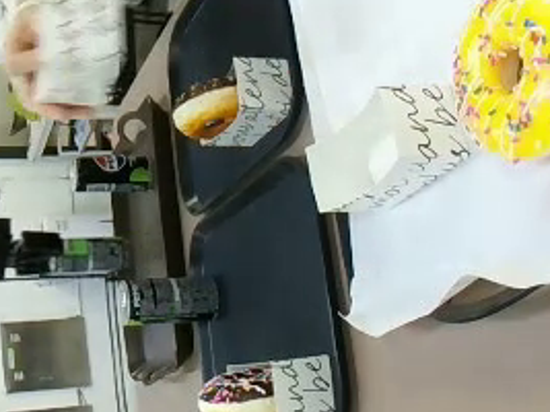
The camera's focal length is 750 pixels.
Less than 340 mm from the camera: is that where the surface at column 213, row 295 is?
no
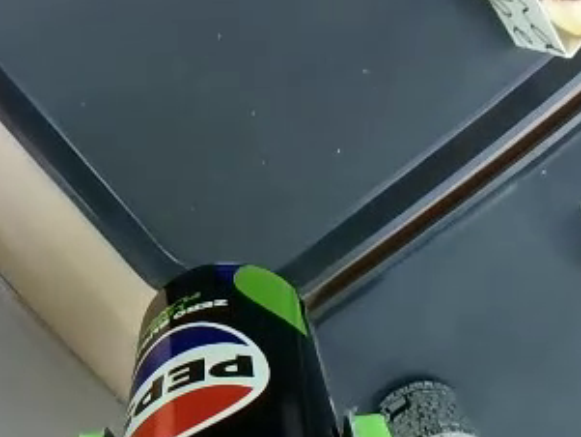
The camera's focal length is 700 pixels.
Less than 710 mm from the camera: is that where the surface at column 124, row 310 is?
yes
